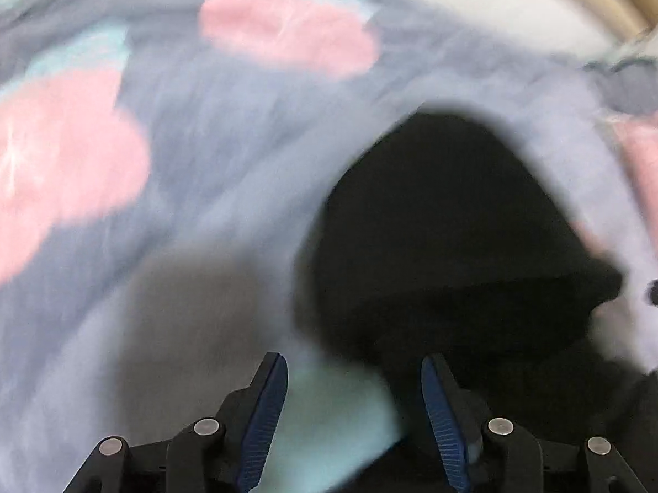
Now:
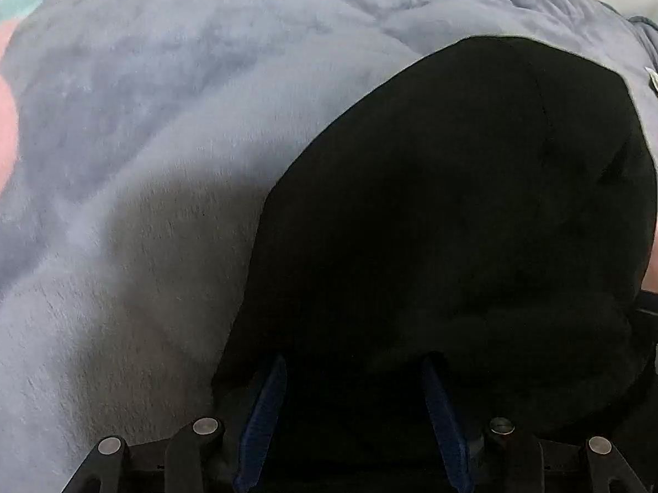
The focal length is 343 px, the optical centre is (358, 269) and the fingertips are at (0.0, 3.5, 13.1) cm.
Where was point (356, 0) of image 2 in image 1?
[358, 82]
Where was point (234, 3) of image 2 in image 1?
[276, 86]
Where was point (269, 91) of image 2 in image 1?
[295, 159]
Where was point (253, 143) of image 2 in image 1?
[291, 197]
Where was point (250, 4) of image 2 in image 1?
[288, 89]
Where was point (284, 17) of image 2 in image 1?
[310, 98]
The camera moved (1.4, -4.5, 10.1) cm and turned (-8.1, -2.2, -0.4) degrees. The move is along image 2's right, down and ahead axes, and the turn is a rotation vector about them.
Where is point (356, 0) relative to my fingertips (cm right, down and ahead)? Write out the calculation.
Match in image 1: (358, 82)
Lens distortion: too large to triangulate
Estimated depth ~ 19.1 cm
Right of the camera ~ -0.1 cm
Down from the camera ~ -19.3 cm
From the fingertips = (right, down, depth) - fingertips = (-0.1, -19.3, 19.1) - (0.0, 3.5, 13.1) = (-0.1, -22.8, 6.0) cm
Between the fingers? no
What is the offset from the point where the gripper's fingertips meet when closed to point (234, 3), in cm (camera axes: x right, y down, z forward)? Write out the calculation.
Match in image 1: (276, 86)
Lens distortion: too large to triangulate
Estimated depth ~ 15.4 cm
Right of the camera ~ -7.6 cm
Down from the camera ~ -16.5 cm
From the fingertips = (right, down, depth) - fingertips = (-7.6, -16.5, 15.4) - (0.0, 3.5, 13.1) = (-7.6, -20.0, 2.3) cm
Between the fingers? no
